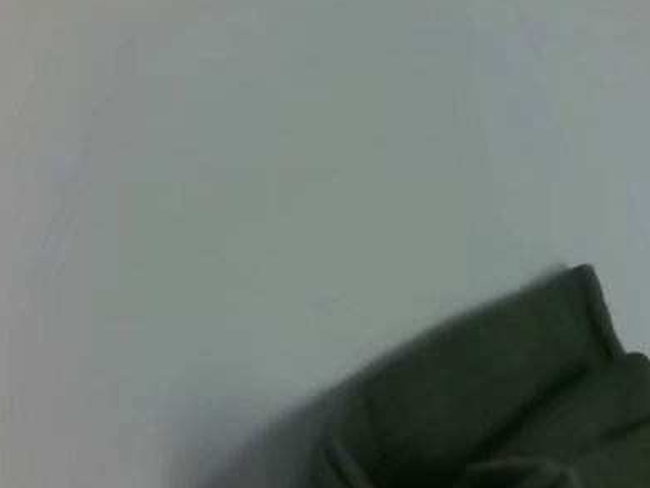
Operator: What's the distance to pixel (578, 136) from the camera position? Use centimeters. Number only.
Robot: 41.8
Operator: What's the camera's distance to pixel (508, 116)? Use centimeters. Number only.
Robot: 36.7
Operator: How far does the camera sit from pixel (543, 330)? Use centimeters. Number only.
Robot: 31.0
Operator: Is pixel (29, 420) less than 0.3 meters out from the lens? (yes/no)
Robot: yes
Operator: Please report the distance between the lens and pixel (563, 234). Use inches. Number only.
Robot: 14.4
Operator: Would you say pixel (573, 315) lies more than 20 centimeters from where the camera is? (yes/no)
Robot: yes
